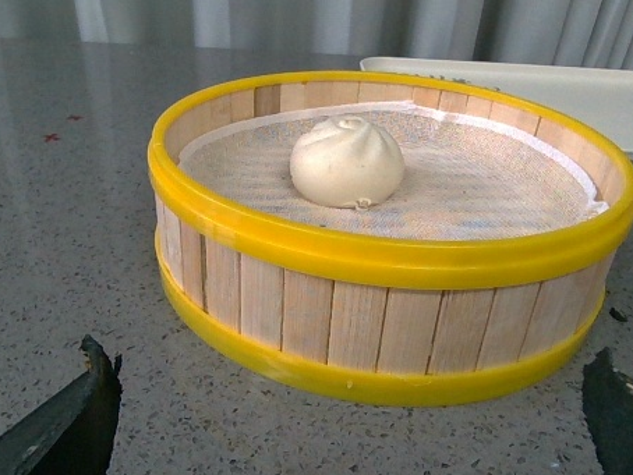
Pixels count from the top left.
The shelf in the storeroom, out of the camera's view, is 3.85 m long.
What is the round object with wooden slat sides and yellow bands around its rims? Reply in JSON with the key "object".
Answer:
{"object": "steamer basket"}
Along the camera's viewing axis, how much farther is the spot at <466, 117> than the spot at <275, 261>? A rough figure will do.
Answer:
It's 17 cm farther away.
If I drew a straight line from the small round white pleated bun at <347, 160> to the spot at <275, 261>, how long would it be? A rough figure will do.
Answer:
Estimated: 10 cm.
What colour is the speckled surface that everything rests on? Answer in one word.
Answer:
Grey
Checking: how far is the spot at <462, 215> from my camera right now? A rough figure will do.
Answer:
I'd say 28 cm.
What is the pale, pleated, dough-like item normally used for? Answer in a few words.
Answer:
Eating as food
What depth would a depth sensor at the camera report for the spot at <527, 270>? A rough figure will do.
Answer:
It's about 18 cm away.
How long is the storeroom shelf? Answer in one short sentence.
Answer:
The storeroom shelf is 3.85 m long.
